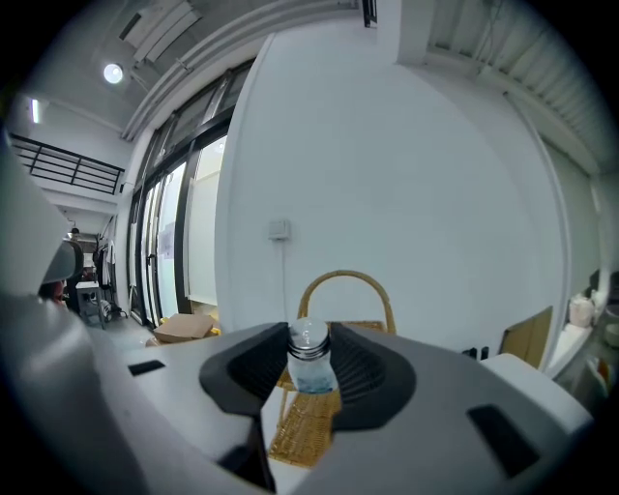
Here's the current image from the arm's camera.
What is the depth value of the surface at 304,260? Give it in m.
Answer: Close to 0.571 m.
the depth at the surface at 399,129? Give it in m.
Answer: I'd estimate 0.490 m.
I need to know which is nearer the camera, the surface at 212,280 or the surface at 437,224.
Answer: Looks like the surface at 437,224.
Determine whether the surface at 434,253 is positioned at a distance of less than 1.1 m from the camera. (Y/N)
Answer: Y
Please tell me the depth of the surface at 359,134 as seen from the camera. Give it in m.
Answer: 0.535 m, roughly.
Looking at this photo, what's the depth of the surface at 267,238? Give it in m.
Answer: I'd say 0.616 m.
